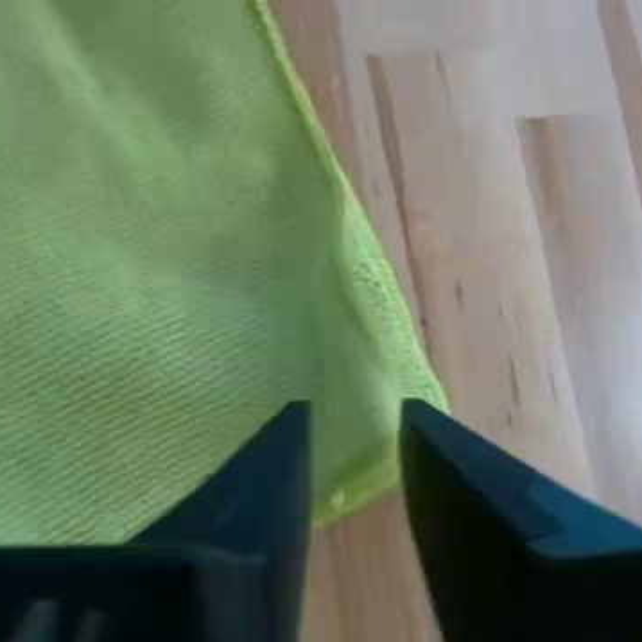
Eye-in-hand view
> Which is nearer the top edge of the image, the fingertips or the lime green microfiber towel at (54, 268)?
The lime green microfiber towel at (54, 268).
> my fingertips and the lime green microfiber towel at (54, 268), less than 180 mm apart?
Yep.
